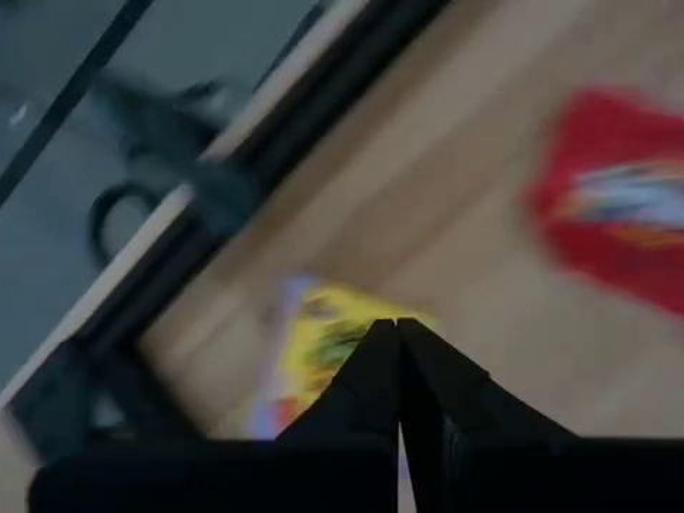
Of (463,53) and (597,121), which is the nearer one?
(597,121)

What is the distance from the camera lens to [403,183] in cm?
19.5

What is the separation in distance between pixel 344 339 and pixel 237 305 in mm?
56

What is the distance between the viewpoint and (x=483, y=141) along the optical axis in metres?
0.185

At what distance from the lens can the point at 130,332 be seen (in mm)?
225

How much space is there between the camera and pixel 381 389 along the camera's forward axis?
70 mm

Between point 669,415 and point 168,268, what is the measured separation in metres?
0.211

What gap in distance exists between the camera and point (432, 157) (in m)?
0.191

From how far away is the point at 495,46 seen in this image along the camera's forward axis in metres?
0.183

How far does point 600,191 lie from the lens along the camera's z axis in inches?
6.46

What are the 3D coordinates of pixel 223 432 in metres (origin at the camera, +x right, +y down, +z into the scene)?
(-0.058, 0.086, 0.223)

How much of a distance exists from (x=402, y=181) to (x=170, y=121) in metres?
0.109

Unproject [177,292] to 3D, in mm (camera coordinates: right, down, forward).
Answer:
(-81, 18, 228)

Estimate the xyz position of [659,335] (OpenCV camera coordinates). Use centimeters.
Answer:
(11.6, 2.9, 16.5)

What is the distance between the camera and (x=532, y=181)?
178 millimetres

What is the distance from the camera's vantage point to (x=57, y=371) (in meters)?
0.228

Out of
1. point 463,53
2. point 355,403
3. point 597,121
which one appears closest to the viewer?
point 355,403

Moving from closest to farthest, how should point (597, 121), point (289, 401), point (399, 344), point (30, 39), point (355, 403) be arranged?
point (355, 403), point (399, 344), point (597, 121), point (289, 401), point (30, 39)

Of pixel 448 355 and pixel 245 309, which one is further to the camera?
pixel 245 309

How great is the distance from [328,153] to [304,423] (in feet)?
0.523

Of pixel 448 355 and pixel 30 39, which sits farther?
pixel 30 39

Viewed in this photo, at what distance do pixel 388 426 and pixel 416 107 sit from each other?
16.0 centimetres

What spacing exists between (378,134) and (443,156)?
0.098 feet
